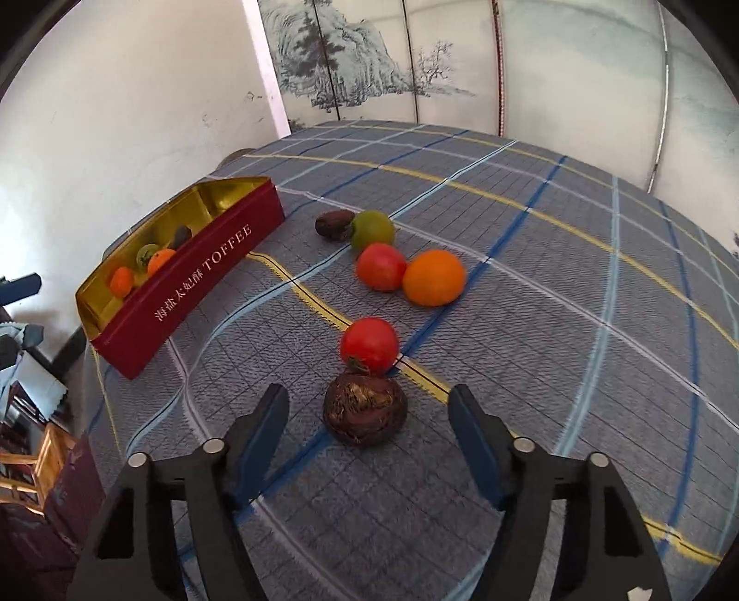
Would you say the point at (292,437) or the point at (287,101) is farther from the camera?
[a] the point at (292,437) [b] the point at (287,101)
b
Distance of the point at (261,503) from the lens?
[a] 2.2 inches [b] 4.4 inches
b
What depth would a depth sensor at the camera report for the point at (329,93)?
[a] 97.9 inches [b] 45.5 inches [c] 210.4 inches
b
